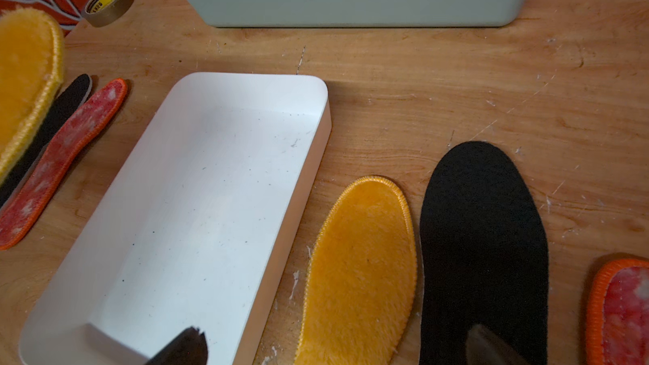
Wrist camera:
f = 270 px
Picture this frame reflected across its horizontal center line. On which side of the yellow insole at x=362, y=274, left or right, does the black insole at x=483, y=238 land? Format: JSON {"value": "right"}
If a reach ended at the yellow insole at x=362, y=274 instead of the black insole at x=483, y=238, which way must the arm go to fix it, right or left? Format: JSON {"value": "right"}
